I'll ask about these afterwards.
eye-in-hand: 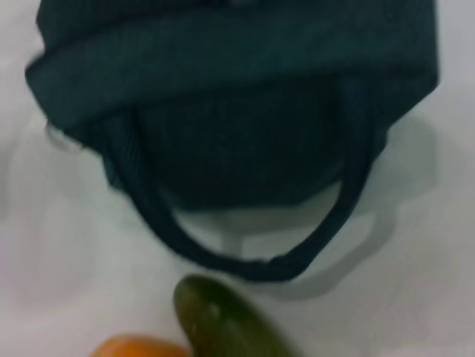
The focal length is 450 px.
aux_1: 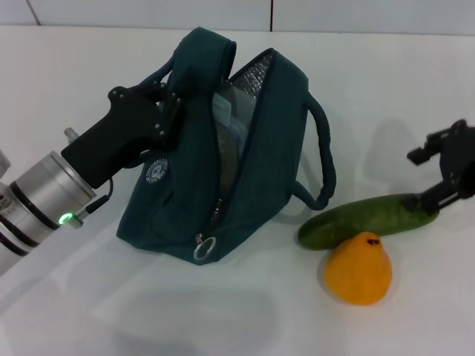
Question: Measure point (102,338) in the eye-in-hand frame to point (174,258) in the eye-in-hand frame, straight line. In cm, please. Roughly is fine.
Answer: approx. 7 cm

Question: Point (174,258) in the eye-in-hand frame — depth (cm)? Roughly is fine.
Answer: approx. 33 cm

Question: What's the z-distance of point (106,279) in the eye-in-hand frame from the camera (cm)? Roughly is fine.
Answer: approx. 32 cm

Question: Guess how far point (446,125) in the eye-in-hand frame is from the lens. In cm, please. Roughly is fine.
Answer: approx. 34 cm

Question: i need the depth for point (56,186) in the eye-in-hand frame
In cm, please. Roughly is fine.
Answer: approx. 37 cm

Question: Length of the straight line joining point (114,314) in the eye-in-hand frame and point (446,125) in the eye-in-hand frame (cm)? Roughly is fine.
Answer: approx. 27 cm

